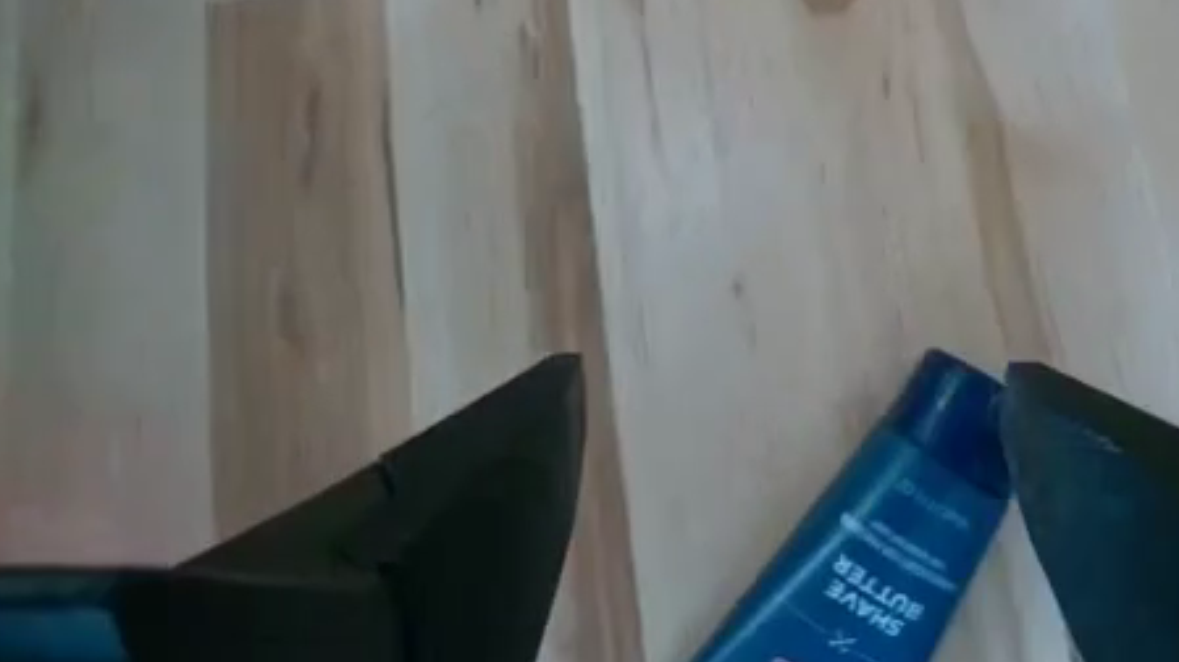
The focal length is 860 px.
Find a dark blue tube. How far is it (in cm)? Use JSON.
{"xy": [852, 576], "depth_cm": 16.3}
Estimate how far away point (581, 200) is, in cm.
19.8
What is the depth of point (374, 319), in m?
0.19
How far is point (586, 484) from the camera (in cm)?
18.4
